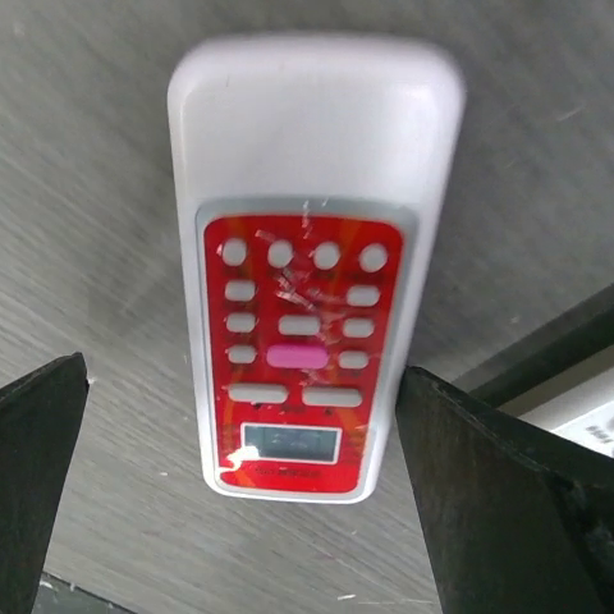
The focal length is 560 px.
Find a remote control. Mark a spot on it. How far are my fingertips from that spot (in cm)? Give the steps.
Where the fingertips would meet: pixel (237, 371), depth ≈ 14.9 cm
Remote control: pixel (315, 115), depth ≈ 10.0 cm
Ahead = object depth − fingertip depth = 10.0 − 14.9 = -4.9 cm
Right of the fingertips ≈ 1.5 cm
Down from the fingertips ≈ -5.2 cm
Distance = √(ahead² + right² + down²) = √((-4.9)² + 1.5² + (-5.2)²) = 7.3 cm
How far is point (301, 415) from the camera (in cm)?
14.8
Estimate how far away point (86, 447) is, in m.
0.193
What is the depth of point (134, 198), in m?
0.131
